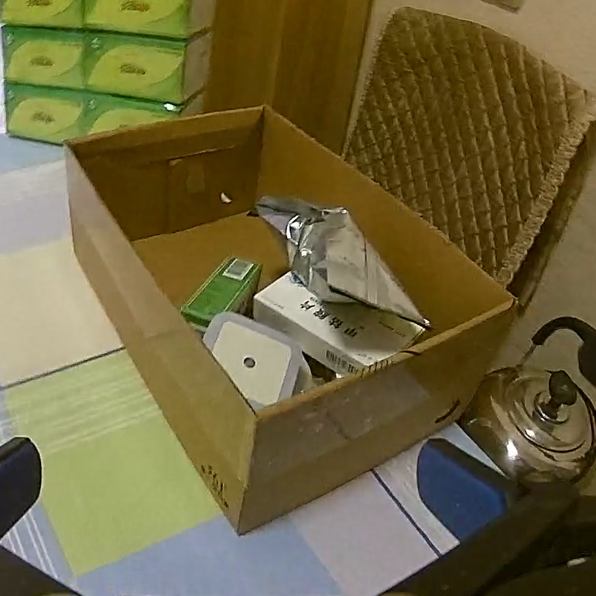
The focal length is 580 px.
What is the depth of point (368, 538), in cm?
36.4
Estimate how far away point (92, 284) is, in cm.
53.1
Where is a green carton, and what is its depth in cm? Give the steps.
Position in the image: (222, 293)
Edge pixels: (207, 278), (242, 311)
Apparent size = √((242 - 207)² + (311 - 278)²) = 48 px
Real size ≈ 3.8 cm
Distance = focal length × real size / apparent size = 580 × 3.8 / 48 = 45.9 cm
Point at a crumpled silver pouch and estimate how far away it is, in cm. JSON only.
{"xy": [340, 258], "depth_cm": 38.3}
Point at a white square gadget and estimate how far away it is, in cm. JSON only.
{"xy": [253, 355], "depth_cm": 36.9}
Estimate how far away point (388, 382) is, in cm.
32.2
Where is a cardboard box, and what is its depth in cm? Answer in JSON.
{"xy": [321, 452], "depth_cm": 33.6}
